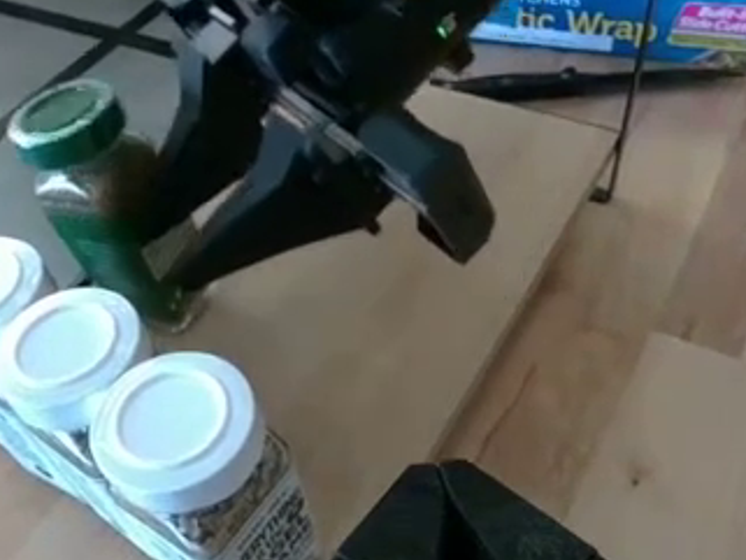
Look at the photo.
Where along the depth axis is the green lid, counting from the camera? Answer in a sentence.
The camera sees the green lid at a depth of 28.0 cm.
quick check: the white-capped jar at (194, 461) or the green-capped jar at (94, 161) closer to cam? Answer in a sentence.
In the depth comparison of the white-capped jar at (194, 461) and the green-capped jar at (94, 161), the closer one is the white-capped jar.
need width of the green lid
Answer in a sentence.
The estimated width of the green lid is 4.1 cm.
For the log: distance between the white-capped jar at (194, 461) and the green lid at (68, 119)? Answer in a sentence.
A string stretched from the white-capped jar at (194, 461) to the green lid at (68, 119) would measure 16.1 cm.
